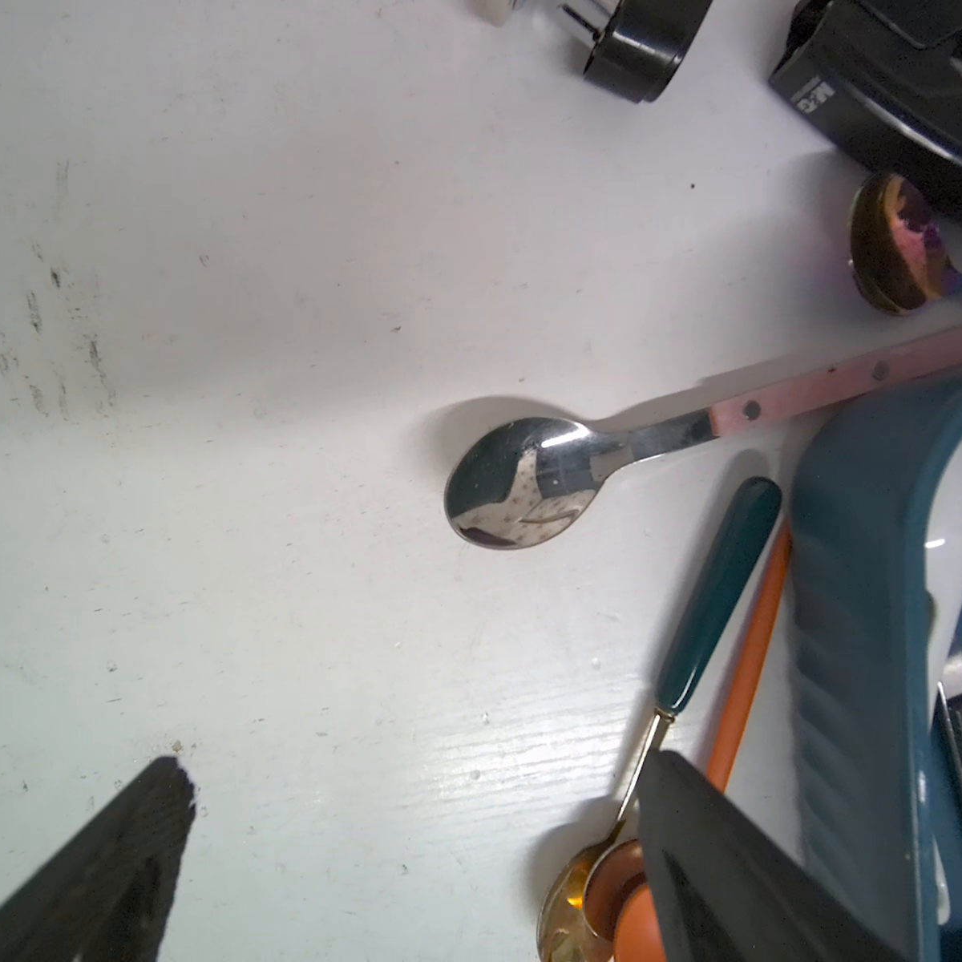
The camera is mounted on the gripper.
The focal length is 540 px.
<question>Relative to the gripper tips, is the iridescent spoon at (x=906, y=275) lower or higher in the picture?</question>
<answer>higher</answer>
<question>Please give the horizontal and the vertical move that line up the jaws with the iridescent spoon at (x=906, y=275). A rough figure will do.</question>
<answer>right by 16 centimeters; up by 6 centimeters</answer>
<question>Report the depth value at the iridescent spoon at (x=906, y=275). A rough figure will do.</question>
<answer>18 centimeters</answer>
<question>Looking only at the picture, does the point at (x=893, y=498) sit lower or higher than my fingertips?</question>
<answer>higher</answer>
